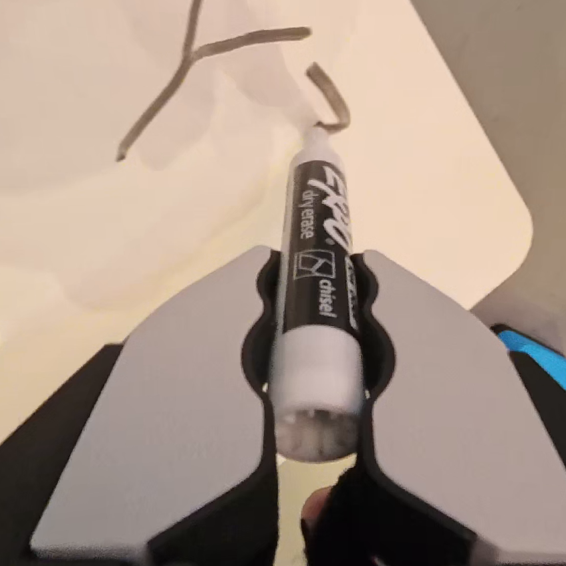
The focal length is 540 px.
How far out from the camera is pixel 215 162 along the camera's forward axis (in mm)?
180

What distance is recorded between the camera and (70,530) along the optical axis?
0.066m

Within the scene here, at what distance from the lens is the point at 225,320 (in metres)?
0.101

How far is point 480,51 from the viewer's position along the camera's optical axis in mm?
184

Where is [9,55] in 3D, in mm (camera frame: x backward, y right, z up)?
(-158, -76, 64)

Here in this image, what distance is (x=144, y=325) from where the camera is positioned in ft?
0.331

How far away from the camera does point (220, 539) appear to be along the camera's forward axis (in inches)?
2.72

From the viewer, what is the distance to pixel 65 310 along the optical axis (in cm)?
18.8

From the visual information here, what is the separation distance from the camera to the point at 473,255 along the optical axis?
213mm

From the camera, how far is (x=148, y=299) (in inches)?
7.59
